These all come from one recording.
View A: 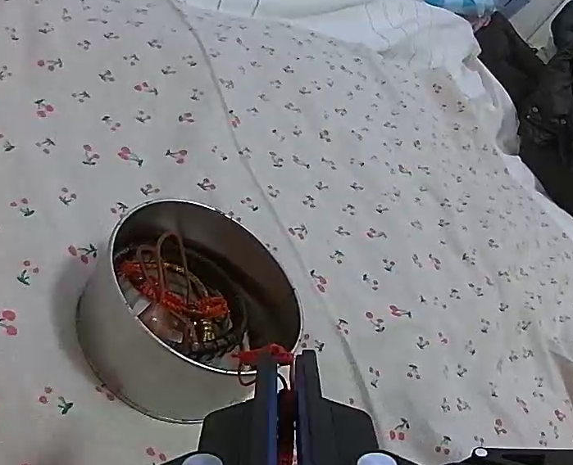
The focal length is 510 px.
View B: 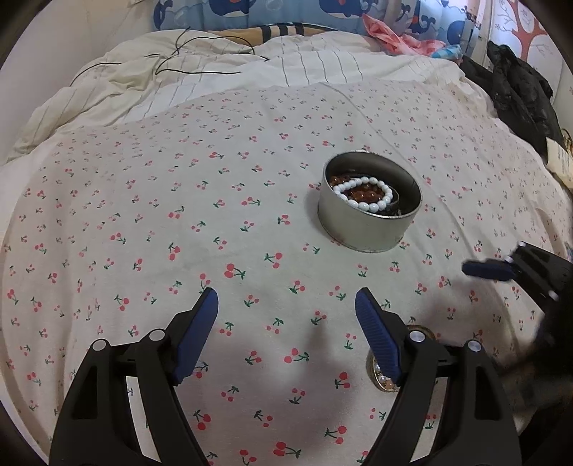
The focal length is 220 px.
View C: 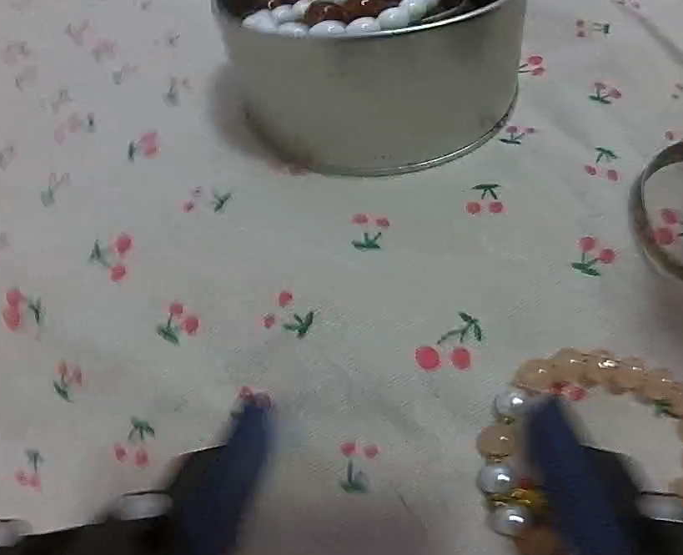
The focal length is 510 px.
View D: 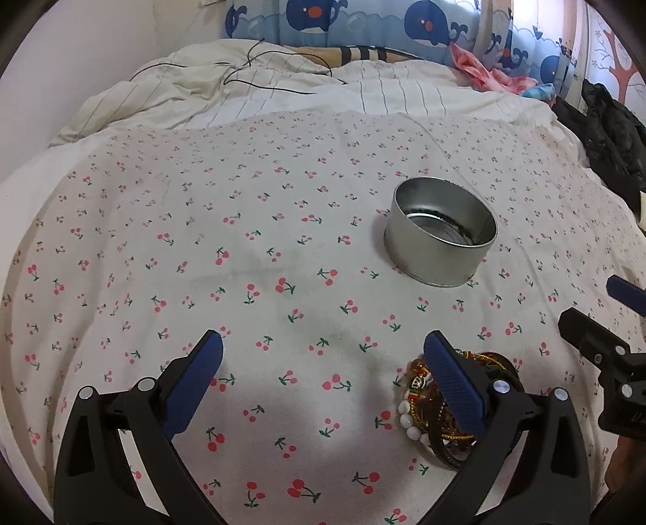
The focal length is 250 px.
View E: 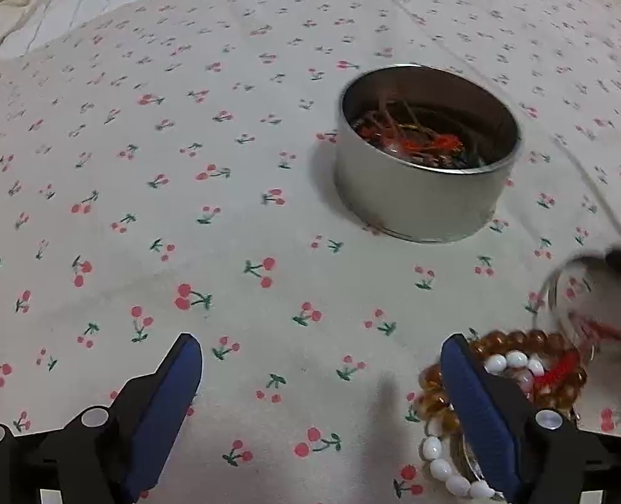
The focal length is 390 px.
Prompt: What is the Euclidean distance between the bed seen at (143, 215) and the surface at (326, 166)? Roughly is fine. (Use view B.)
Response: ~20 centimeters

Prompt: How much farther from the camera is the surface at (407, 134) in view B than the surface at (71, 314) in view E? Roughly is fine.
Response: 13 centimeters

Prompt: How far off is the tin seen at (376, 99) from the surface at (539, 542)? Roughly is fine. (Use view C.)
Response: ~11 centimeters

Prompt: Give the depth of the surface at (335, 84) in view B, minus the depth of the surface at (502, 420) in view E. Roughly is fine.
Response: 34 centimeters

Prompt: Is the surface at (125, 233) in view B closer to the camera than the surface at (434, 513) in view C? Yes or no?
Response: No

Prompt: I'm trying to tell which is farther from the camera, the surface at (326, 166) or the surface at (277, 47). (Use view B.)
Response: The surface at (277, 47)

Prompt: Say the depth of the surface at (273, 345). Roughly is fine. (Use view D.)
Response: ~17 centimeters

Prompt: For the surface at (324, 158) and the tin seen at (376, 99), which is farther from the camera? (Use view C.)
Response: The surface at (324, 158)

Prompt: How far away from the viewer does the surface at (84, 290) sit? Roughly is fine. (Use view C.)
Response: ~14 centimeters

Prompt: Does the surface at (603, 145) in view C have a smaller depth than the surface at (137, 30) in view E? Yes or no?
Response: Yes

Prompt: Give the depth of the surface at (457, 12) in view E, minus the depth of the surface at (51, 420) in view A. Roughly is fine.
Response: 15 centimeters

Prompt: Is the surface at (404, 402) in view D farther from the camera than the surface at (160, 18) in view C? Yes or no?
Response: No

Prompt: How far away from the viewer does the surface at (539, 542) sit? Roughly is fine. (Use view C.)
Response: ~9 centimeters

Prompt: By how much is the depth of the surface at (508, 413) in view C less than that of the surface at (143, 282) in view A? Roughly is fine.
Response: 13 centimeters

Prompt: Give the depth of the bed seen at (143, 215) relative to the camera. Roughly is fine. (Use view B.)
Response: ~21 centimeters

